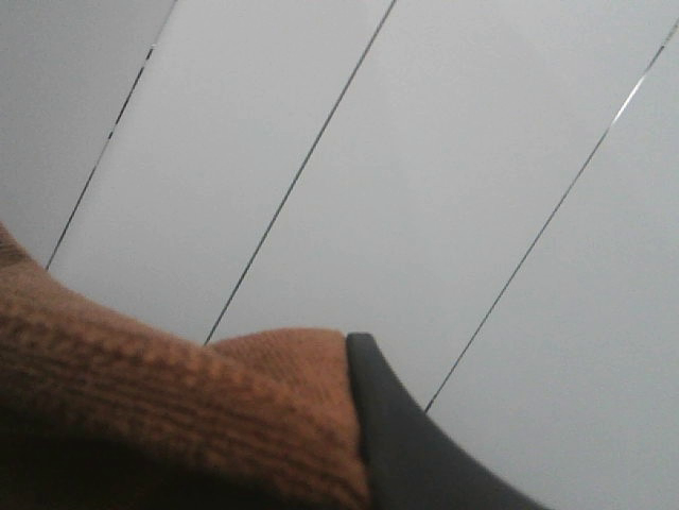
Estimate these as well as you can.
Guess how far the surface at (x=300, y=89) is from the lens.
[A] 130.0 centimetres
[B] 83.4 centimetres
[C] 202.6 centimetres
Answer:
B
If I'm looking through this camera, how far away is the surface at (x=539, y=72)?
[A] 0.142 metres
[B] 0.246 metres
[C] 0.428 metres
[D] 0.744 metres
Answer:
D
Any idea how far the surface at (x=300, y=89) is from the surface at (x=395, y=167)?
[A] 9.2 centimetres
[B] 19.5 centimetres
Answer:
B
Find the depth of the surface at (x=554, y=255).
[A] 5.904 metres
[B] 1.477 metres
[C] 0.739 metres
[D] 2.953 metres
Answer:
C
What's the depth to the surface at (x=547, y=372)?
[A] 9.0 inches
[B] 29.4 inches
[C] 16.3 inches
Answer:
B
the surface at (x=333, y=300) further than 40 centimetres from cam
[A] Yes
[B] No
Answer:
A
